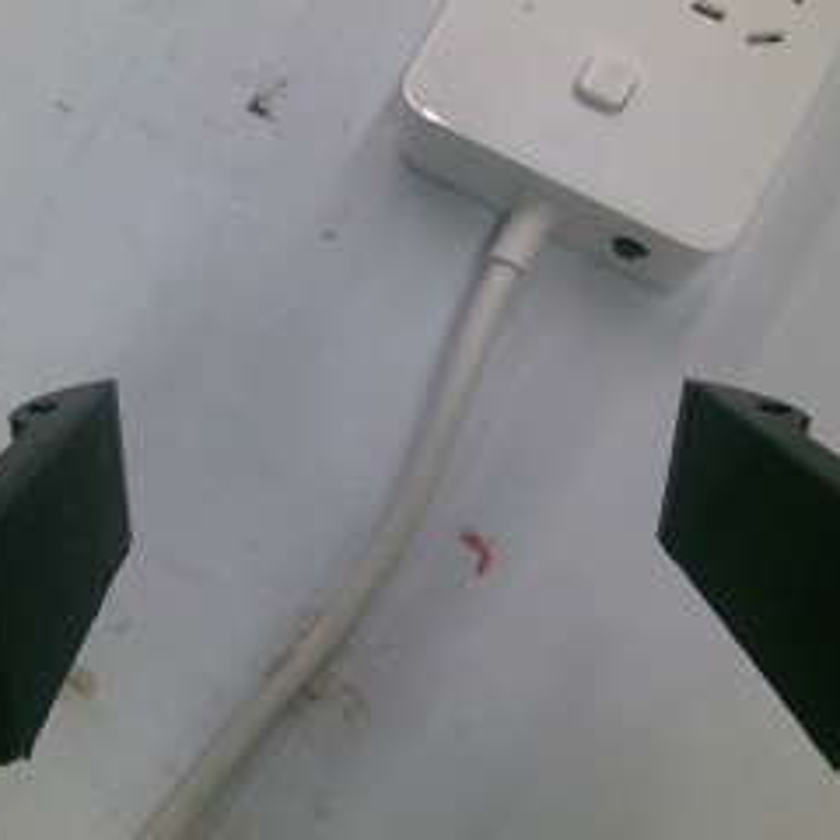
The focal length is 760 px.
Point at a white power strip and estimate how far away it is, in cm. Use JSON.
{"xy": [614, 110], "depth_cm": 17.4}
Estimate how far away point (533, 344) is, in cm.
19.8
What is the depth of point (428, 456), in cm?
19.2
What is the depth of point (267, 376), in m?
0.203
